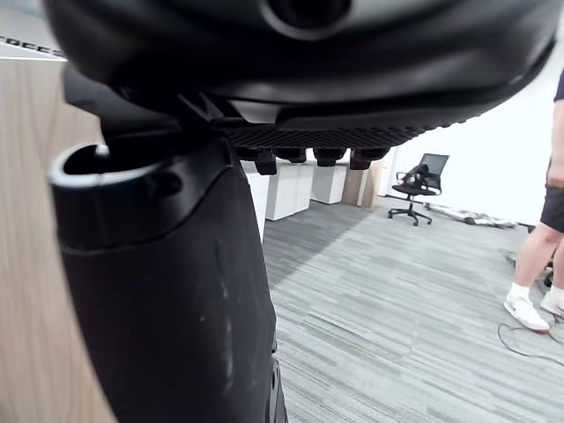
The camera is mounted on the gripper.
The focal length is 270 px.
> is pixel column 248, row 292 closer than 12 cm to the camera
yes
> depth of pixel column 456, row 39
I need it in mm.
41 mm
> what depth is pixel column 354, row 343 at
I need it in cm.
123.7 cm
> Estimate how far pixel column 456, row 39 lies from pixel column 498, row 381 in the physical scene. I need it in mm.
1564 mm
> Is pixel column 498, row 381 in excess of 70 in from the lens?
no
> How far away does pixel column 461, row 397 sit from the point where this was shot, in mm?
1017 mm
